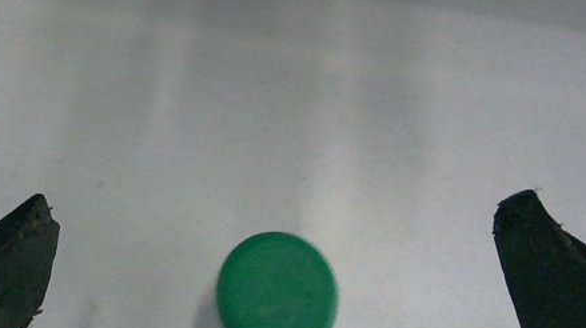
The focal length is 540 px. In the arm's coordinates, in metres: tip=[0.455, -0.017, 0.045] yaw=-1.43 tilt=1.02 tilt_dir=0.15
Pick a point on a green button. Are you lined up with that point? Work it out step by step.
Green button: pixel (278, 296)
Spot straight below the gripper: (262, 277)
Offset right in the picture ≈ 0.004 m
Offset up in the picture ≈ -0.006 m
Picture right, in the arm's axes = (cos(yaw), sin(yaw)) = (cos(-1.43), sin(-1.43)) = (0.140, -0.990)
Picture up, in the arm's axes = (-sin(yaw), cos(yaw)) = (0.990, 0.140)
Move = offset right * picture right + offset up * picture up = 0.004 * (0.140, -0.990) + (-0.006) * (0.990, 0.140) = (-0.005, -0.005) m
New position = tip + move = (0.455, -0.017) + (-0.005, -0.005) = (0.450, -0.022) m
Distance to move = sqrt((-0.005)^2 + (-0.005)^2) = 0.007 m
Lined up (within 0.02 m)? 0.007 < 0.02, so yes
